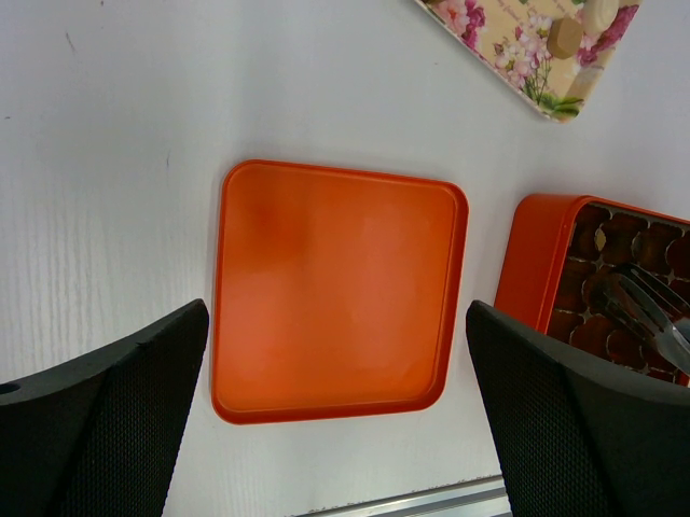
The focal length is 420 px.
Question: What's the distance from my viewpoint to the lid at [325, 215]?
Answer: Approximately 30.2 centimetres

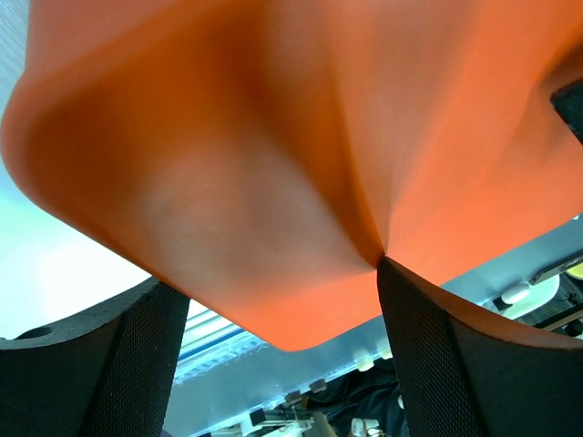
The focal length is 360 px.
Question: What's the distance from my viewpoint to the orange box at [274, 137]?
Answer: Approximately 8.3 centimetres

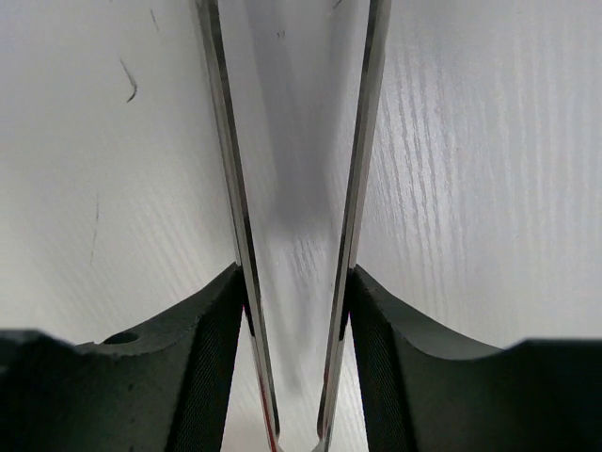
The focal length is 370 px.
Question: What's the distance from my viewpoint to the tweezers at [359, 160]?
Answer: Approximately 15.0 centimetres

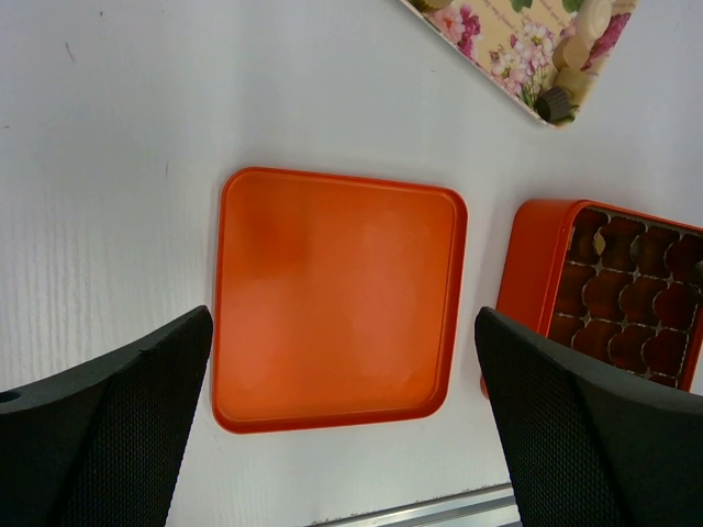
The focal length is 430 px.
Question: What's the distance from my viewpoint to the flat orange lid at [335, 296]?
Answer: Approximately 31.9 centimetres

